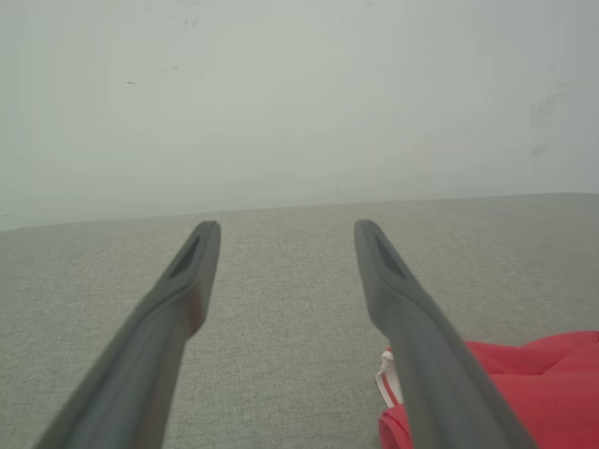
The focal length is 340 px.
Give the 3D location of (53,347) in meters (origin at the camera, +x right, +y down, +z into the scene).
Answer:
(-0.190, 0.096, 0.263)

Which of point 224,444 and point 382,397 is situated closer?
point 224,444

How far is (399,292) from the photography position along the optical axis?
7.7 centimetres

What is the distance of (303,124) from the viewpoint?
0.639m

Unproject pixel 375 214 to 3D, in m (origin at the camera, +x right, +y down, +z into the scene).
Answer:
(0.106, -0.014, 0.478)

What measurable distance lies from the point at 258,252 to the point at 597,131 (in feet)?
2.910

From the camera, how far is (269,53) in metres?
0.569

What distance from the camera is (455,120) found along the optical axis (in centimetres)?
69.4

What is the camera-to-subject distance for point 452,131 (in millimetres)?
704

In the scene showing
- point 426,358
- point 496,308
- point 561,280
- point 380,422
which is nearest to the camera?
point 426,358

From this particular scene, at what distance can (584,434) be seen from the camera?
0.197m

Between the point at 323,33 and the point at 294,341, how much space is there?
517mm

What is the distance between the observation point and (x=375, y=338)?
0.906 ft

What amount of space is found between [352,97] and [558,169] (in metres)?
0.571

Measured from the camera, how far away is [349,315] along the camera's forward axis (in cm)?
29.6

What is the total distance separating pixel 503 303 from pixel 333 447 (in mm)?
205

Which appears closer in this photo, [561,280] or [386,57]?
[561,280]

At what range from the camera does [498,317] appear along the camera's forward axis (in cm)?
29.7

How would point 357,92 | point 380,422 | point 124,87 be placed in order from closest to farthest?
point 380,422, point 124,87, point 357,92

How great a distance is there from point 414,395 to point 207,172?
2.071 ft

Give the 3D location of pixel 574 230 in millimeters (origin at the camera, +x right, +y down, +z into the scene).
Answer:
(362, 9, 439)

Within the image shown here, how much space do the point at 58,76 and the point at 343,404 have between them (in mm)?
628

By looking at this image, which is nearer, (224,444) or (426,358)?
(426,358)
